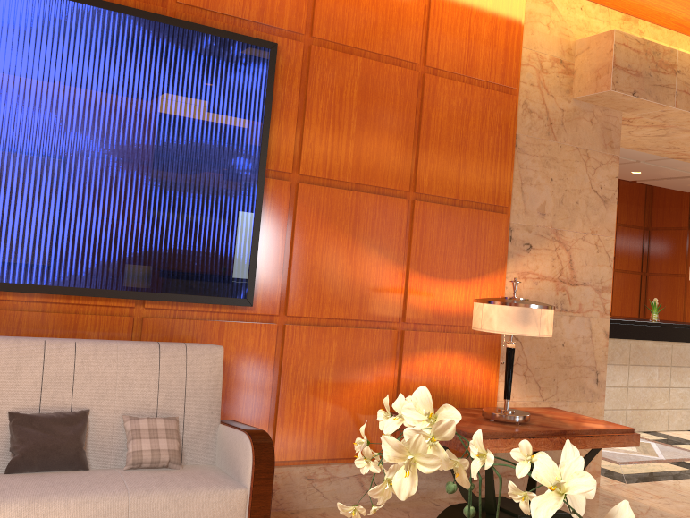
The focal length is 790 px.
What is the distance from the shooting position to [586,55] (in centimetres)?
548

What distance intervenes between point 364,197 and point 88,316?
170 centimetres

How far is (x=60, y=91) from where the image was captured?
12.4 feet

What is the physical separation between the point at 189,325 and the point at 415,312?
1.43m

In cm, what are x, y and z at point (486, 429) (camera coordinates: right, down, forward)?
(74, 89, 416)

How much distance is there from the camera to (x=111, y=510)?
3274 millimetres

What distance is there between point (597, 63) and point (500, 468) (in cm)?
282

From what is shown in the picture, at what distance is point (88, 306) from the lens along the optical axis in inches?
156

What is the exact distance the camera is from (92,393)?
144 inches

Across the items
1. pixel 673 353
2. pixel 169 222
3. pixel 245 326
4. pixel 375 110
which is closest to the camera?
pixel 169 222

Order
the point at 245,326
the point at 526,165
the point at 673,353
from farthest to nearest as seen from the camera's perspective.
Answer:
the point at 673,353
the point at 526,165
the point at 245,326

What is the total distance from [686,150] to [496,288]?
3.03 meters

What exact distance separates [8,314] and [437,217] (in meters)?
2.52

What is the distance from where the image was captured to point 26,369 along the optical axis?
3533 mm

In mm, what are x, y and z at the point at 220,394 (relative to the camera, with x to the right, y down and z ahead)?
(-618, 667, 3979)

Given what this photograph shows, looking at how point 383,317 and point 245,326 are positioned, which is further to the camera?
point 383,317

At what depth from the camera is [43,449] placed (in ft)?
11.2

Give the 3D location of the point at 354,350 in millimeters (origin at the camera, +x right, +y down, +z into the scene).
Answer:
(56, 533, 4676)

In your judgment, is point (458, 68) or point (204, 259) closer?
point (204, 259)

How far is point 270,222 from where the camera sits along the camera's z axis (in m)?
4.39

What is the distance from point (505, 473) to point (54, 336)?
3.05m

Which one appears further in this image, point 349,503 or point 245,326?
point 349,503

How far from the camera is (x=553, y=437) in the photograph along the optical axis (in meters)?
4.28
